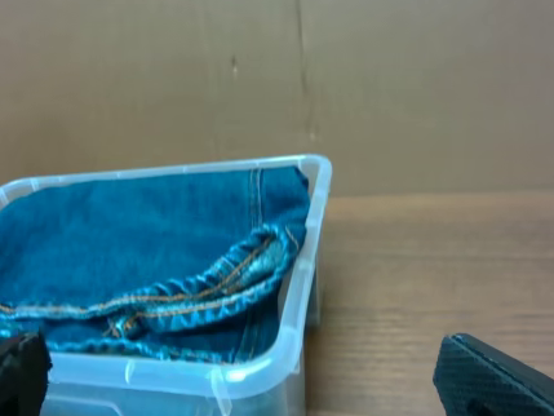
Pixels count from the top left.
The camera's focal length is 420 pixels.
Operator: Quick one: depth of the surface at <116, 133>, in millimeters? No need to be exact.
Robot: 680mm
Operator: At which pixel can you see the jeans, and how far away, in millimeters?
Robot: <118, 261>, 317mm
Operator: Give the depth of the brown cardboard wall at <221, 61> relative to the camera. (Unit: millimeters) No need to be exact.
Robot: 598mm
